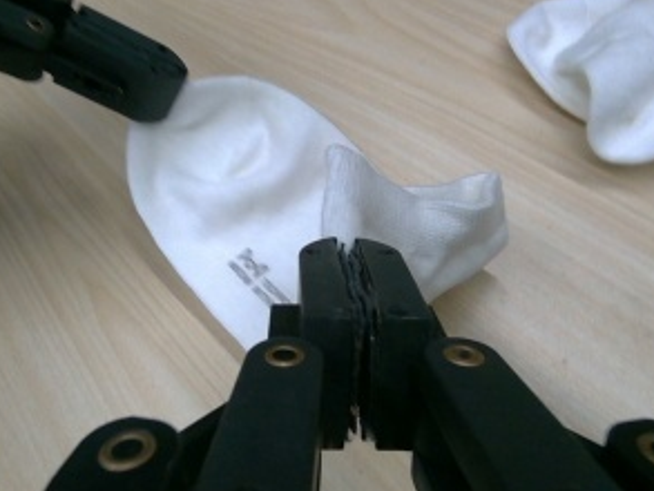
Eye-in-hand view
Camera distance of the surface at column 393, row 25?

9.3 inches

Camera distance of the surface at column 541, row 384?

5.9 inches

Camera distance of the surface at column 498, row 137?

7.7 inches

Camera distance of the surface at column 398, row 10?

9.5 inches

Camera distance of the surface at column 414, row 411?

3.1 inches

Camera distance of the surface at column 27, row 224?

8.5 inches

